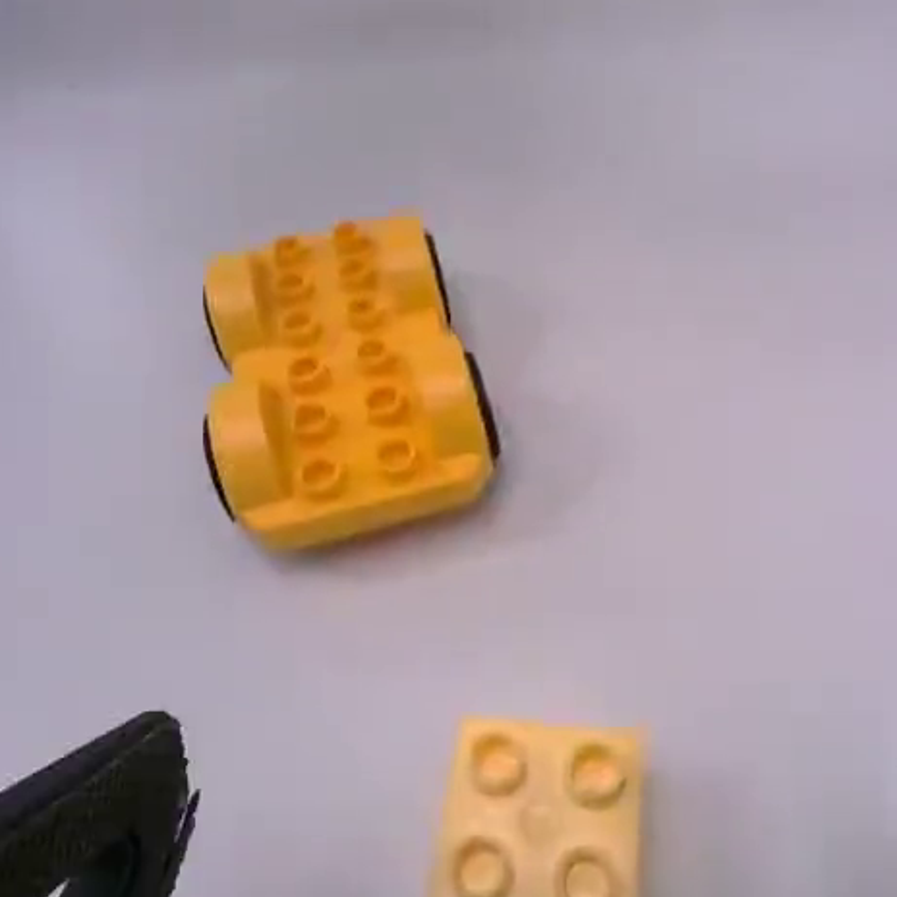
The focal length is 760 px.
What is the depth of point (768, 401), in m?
0.20
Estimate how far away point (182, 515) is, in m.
0.18
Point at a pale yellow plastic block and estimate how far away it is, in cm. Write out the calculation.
Position in the image: (536, 851)
Edges: (443, 822), (638, 829)
Size in pixels = √((638 - 443)² + (829 - 822)²) = 195 px
True size ≈ 3.1 cm
Distance from the camera = focal length × true size / size in pixels = 760 × 3.1 / 195 = 12.1 cm
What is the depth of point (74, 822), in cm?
7.4
